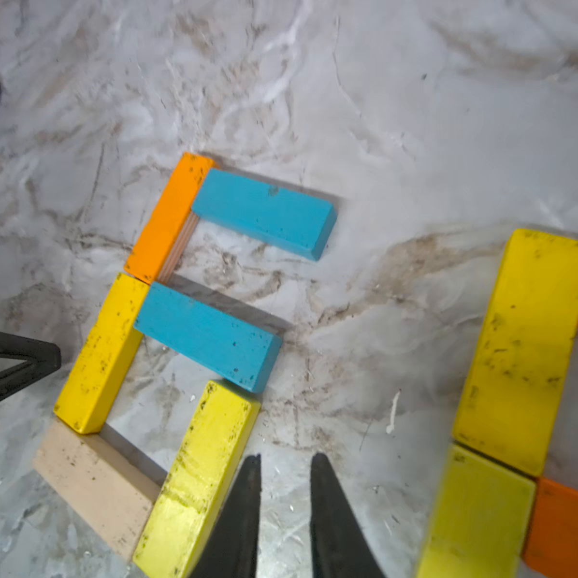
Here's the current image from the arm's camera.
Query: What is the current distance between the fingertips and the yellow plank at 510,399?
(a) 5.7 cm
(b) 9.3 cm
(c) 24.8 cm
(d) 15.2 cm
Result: b
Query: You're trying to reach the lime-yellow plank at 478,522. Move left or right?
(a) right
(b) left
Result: a
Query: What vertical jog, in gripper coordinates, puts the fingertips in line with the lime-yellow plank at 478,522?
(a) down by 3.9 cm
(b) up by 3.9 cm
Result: a
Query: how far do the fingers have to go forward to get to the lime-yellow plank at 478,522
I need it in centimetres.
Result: 1.0 cm
